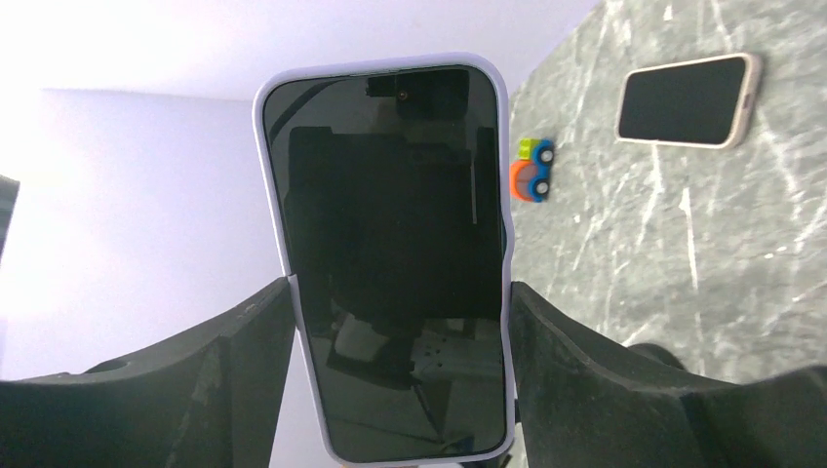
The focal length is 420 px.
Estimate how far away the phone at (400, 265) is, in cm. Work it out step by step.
Actual size ≈ 7.4 cm
Edge pixels: (285, 276), (511, 255)
Size in pixels = √((511 - 285)² + (276 - 255)²) = 227 px
Depth = focal length × actual size / size in pixels = 420 × 7.4 / 227 = 13.7 cm
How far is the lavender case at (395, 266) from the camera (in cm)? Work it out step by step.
Actual size ≈ 7.3 cm
Edge pixels: (285, 277), (511, 255)
Size in pixels = √((511 - 285)² + (277 - 255)²) = 227 px
Depth = focal length × actual size / size in pixels = 420 × 7.3 / 227 = 13.5 cm
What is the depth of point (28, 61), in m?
0.72
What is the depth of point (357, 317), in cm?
14.3
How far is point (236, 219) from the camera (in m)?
0.82
